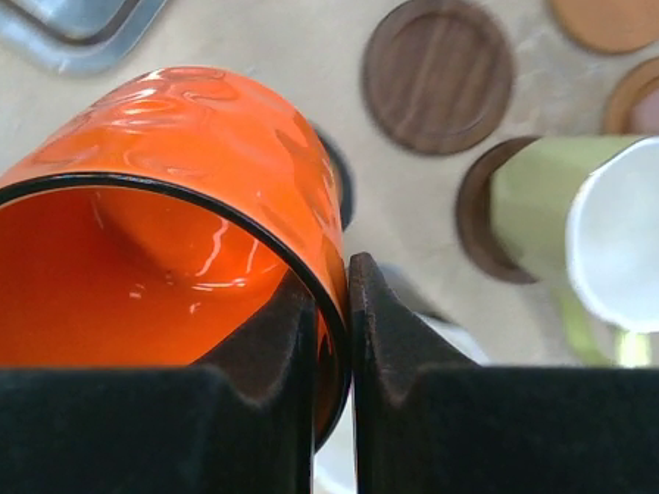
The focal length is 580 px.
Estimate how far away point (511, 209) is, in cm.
28.8
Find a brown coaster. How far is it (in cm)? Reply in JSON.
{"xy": [439, 68], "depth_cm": 32.7}
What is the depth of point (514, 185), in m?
0.29
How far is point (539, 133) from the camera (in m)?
0.35
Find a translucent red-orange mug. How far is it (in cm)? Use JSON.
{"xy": [158, 219], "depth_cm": 17.6}
